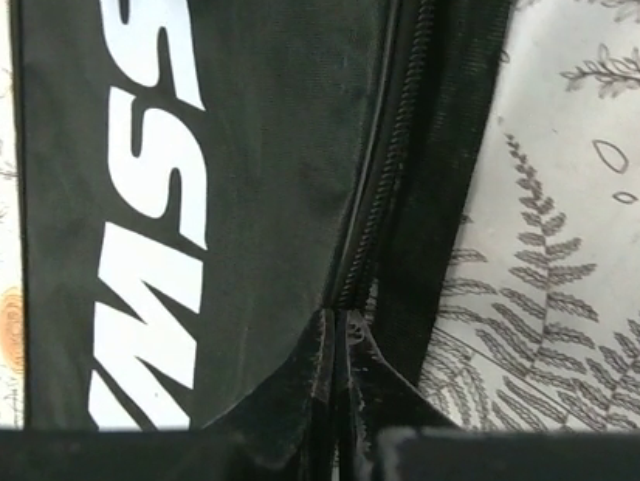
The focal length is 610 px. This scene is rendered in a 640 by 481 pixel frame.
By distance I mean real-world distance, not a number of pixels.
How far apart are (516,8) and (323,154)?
6.0 centimetres

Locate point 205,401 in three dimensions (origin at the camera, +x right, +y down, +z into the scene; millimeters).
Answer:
(-38, 53, 201)

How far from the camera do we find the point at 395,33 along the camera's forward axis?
14.5 cm

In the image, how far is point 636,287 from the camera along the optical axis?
12.4 centimetres

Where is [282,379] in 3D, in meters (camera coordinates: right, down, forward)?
(-0.006, 0.023, 0.100)

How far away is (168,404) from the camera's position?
0.698 feet

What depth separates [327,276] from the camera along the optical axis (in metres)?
0.17

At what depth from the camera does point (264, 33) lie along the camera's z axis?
0.570ft

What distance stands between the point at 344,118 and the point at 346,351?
6.9 cm

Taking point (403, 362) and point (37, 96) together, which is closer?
point (403, 362)

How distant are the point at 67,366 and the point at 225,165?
4.74 inches

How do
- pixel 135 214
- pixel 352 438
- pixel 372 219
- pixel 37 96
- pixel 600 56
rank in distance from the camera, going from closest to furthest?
1. pixel 352 438
2. pixel 600 56
3. pixel 372 219
4. pixel 135 214
5. pixel 37 96

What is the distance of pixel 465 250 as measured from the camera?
0.15 metres

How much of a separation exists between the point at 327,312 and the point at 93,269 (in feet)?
0.41

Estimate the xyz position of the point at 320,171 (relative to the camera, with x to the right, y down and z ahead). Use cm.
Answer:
(0.0, -1.9, 16.6)

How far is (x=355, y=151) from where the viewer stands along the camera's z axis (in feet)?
0.52

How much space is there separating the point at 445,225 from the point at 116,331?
137mm

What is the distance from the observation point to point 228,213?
0.19 meters

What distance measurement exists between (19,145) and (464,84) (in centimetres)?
19.7

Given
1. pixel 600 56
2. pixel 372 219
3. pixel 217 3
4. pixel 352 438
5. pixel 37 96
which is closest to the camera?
pixel 352 438

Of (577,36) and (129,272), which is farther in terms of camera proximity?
(129,272)

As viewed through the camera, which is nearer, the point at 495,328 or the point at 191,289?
the point at 495,328

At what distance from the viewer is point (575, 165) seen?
0.13 meters
